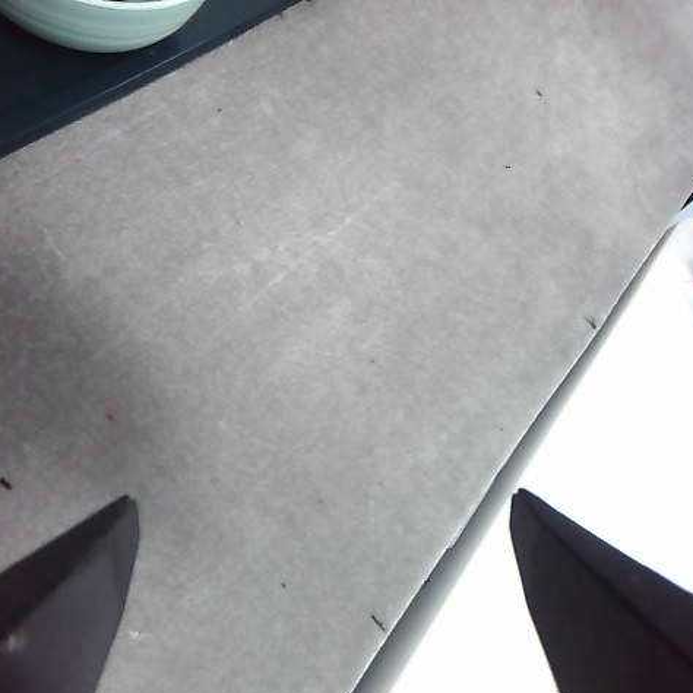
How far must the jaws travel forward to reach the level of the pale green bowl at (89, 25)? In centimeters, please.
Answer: Only counting the approach direction, the pale green bowl at (89, 25) is forward of the fingertip plane by 18.4cm.
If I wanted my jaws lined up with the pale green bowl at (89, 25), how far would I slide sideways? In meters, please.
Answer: Compared with the fingertips, the pale green bowl at (89, 25) sits off to the side by 0.093m to the left.
